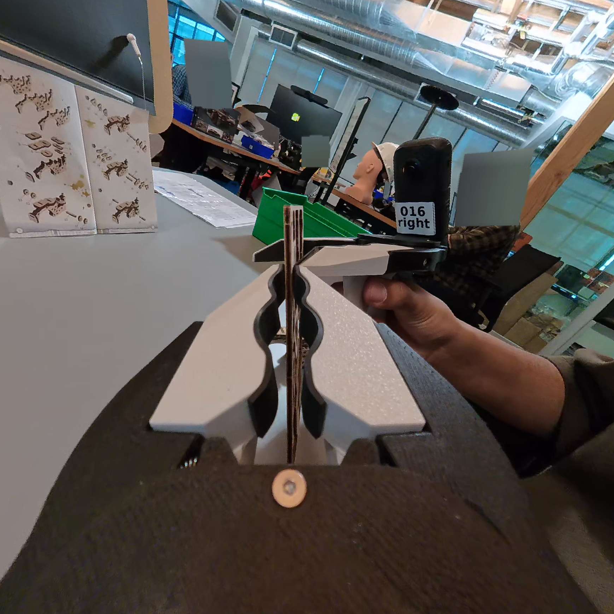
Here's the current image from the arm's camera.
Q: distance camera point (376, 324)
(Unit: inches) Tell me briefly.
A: About 3.8 in from the camera.
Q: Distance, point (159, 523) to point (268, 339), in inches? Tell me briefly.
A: Somewhere around 2.6 in.
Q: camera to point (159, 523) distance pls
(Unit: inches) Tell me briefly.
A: Roughly 1.8 in from the viewpoint.
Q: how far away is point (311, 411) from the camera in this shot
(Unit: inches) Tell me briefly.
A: Approximately 3.0 in.
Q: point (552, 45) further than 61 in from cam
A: yes
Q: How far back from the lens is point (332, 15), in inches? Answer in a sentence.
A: It's about 170.3 in away.
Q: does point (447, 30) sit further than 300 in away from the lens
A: no
